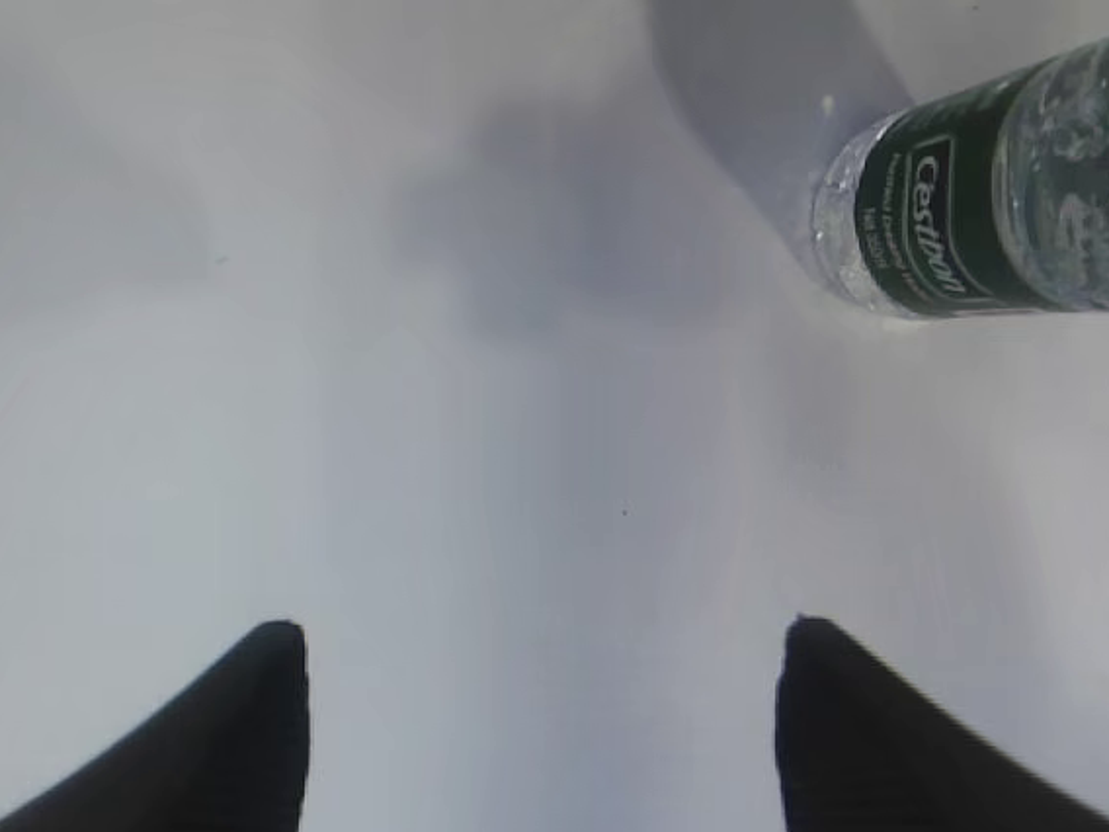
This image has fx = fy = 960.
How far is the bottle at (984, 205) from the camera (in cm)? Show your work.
Actual size ≈ 5.4 cm
Edge pixels: (980, 86), (989, 312)
Apparent size = √((989 - 980)² + (312 - 86)²) = 226 px
Depth = focal length × actual size / apparent size = 960 × 5.4 / 226 = 22.9 cm
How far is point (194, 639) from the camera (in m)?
0.26
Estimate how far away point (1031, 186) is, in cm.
20.6
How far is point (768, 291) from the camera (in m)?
0.29
